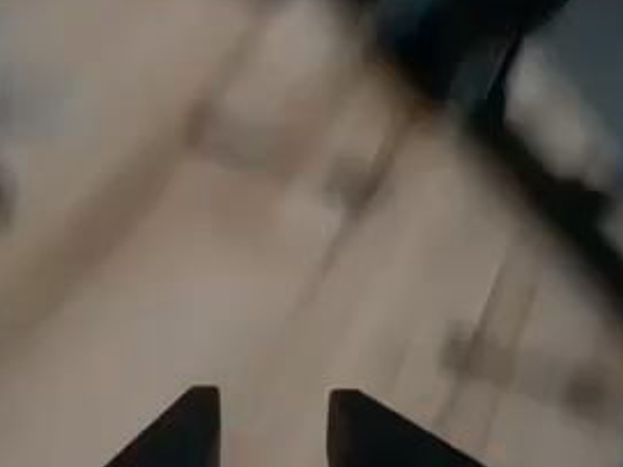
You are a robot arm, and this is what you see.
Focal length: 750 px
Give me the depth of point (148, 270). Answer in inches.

17.0 in

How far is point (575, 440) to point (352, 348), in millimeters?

244 mm

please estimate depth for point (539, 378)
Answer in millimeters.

638 mm

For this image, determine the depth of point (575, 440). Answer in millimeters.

635 mm

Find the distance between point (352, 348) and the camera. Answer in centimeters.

51.4 cm

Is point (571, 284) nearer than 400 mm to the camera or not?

no

